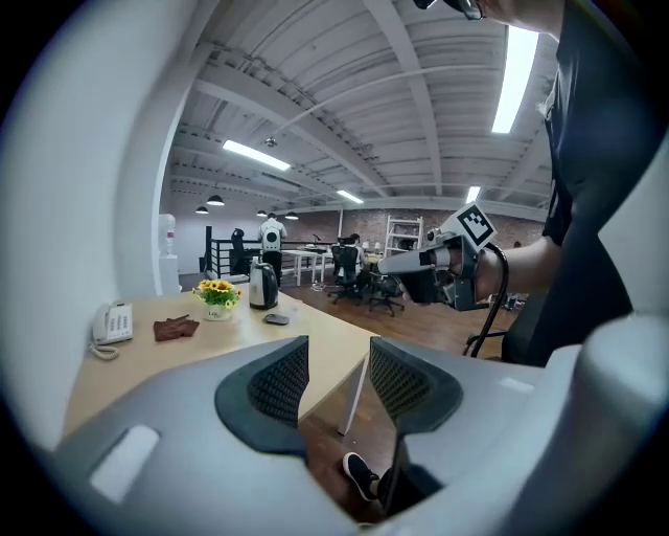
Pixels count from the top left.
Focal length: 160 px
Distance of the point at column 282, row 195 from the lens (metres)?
5.16
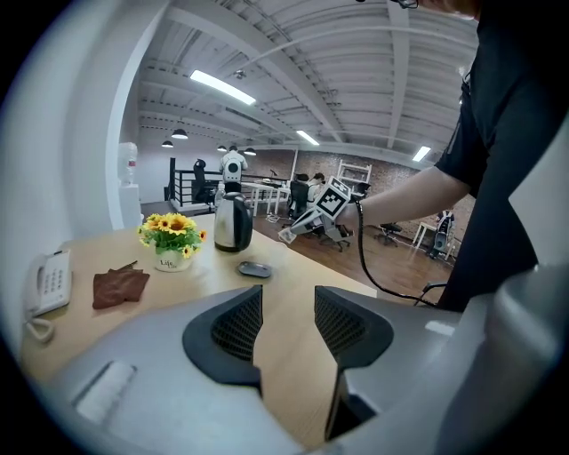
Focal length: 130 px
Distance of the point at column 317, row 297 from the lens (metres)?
0.09
